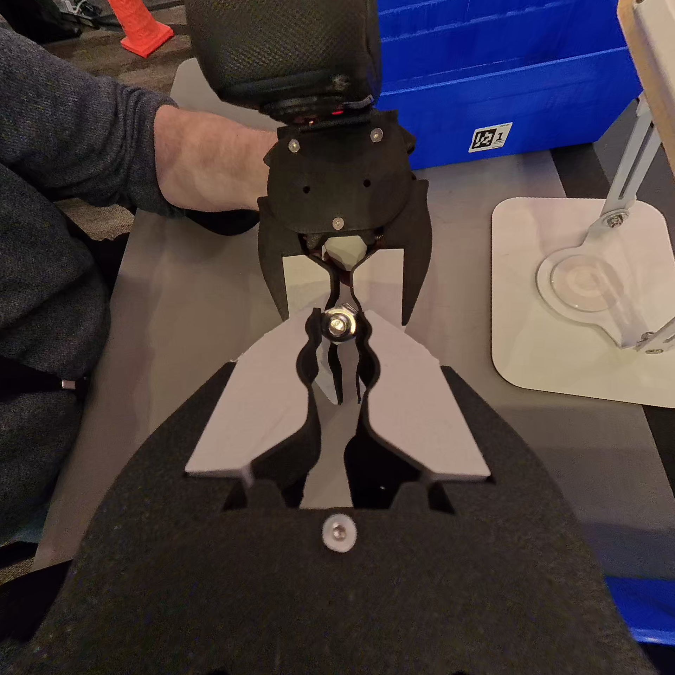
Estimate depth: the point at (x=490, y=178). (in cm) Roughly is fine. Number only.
35
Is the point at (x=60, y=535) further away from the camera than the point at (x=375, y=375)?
Yes.
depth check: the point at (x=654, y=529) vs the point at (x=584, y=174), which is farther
point at (x=584, y=174)
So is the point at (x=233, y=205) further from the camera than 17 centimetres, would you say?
Yes.
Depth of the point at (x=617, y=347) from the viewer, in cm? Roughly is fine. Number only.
26
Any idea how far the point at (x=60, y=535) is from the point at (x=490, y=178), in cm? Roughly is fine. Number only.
61
